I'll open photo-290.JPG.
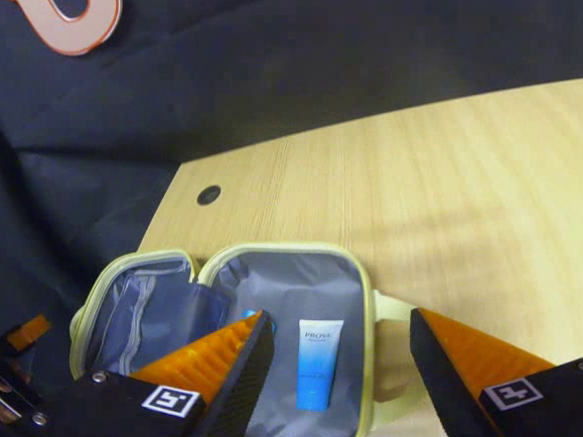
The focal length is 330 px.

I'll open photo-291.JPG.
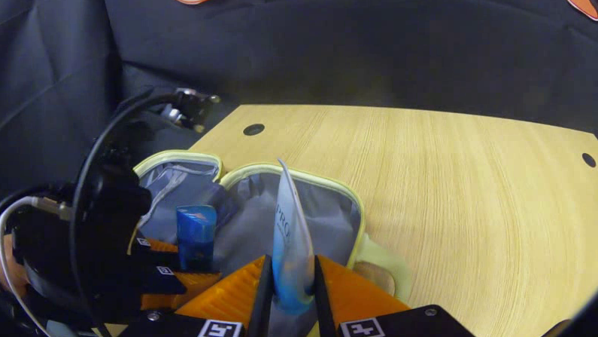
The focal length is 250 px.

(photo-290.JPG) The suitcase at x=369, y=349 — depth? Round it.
About 27 centimeters

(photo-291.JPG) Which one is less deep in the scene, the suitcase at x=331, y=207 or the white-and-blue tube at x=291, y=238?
The white-and-blue tube

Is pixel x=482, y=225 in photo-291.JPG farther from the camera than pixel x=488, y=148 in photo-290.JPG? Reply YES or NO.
NO

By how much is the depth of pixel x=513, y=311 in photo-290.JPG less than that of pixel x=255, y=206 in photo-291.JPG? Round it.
10 centimeters

